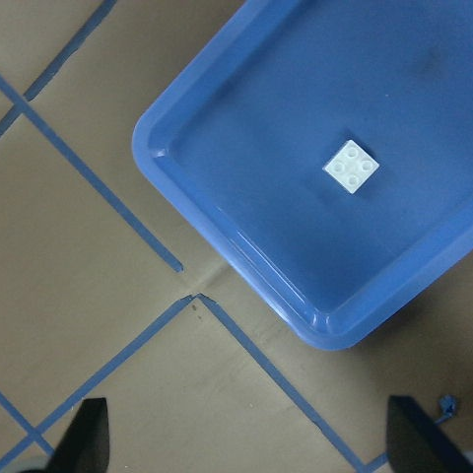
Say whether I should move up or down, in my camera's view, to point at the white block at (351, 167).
up
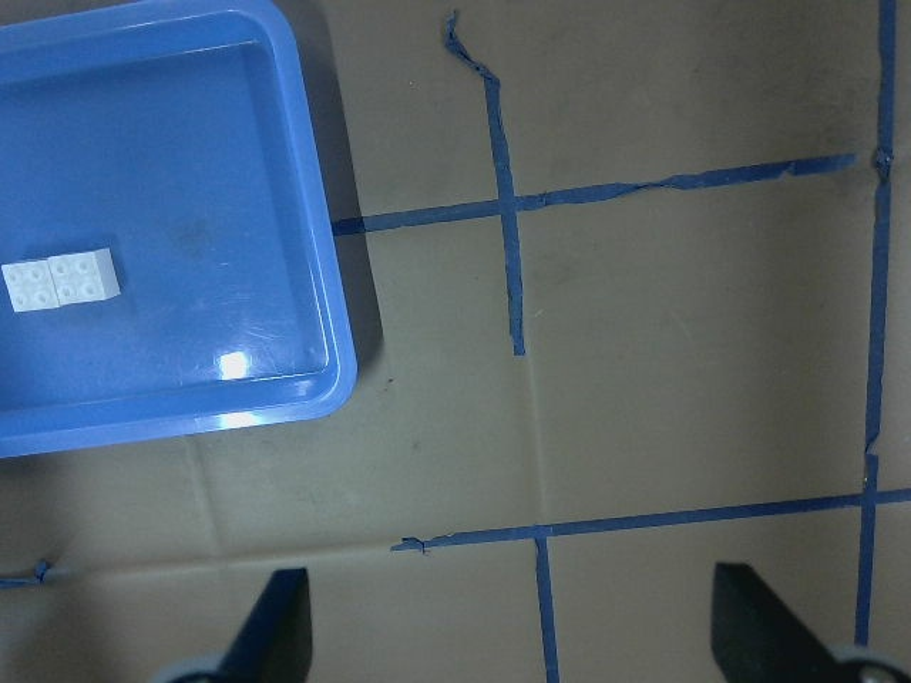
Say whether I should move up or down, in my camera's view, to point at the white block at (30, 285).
up
